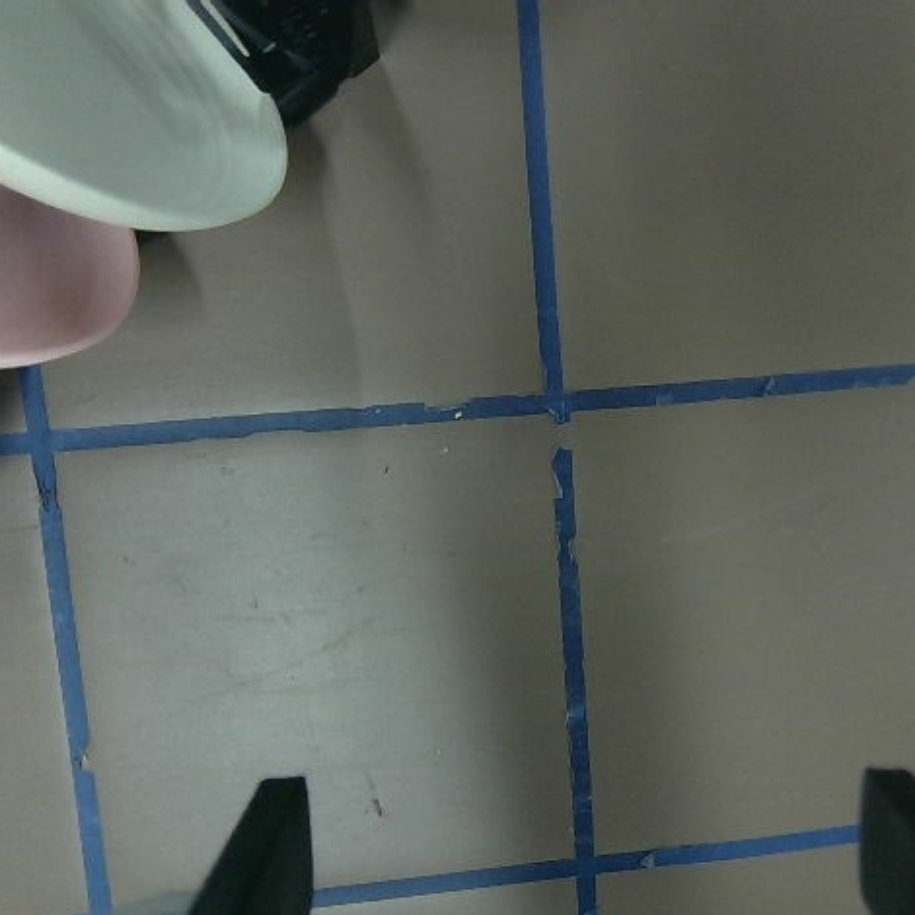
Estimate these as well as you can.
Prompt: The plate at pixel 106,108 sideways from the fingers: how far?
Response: left: 5.4 inches

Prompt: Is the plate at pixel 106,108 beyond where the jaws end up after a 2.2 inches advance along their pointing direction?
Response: yes

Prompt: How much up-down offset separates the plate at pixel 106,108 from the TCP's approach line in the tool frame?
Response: up: 6.2 inches

